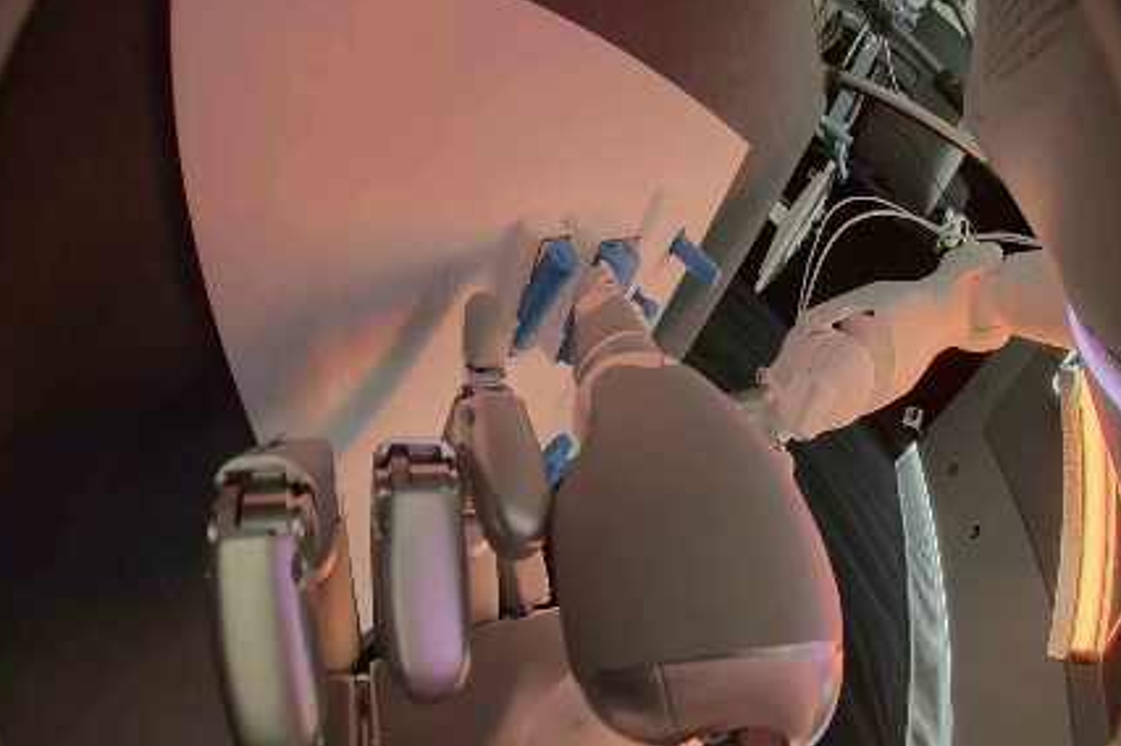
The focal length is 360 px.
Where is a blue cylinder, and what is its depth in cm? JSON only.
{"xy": [557, 266], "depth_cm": 13.6}
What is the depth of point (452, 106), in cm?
8.8
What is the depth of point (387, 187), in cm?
8.9
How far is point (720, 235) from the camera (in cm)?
38.8
